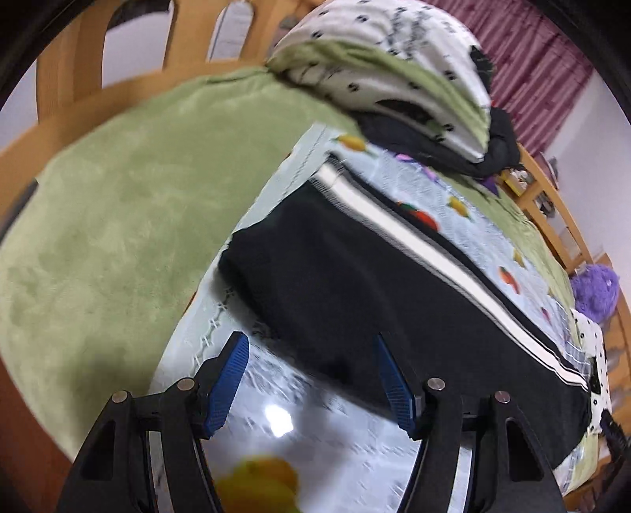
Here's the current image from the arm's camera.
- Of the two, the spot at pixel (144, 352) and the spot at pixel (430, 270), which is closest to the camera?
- the spot at pixel (144, 352)
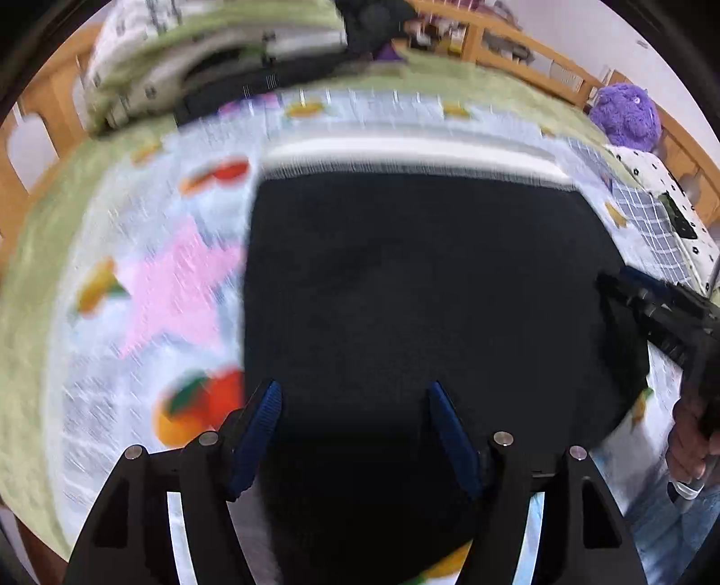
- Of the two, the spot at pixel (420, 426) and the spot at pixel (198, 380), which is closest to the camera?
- the spot at pixel (420, 426)
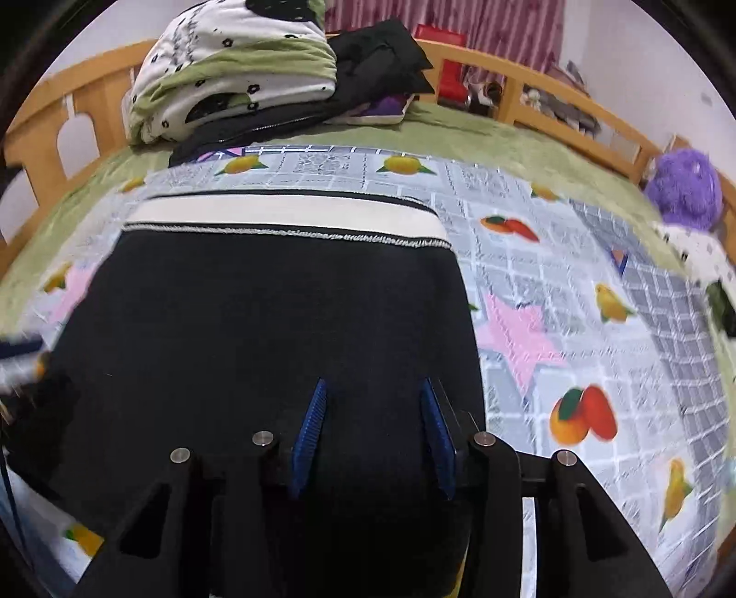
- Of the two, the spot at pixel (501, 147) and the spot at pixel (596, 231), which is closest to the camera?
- the spot at pixel (596, 231)
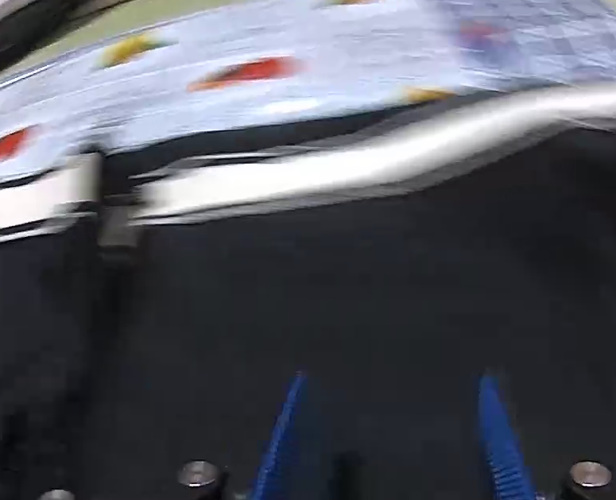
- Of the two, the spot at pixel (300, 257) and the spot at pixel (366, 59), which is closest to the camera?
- the spot at pixel (300, 257)
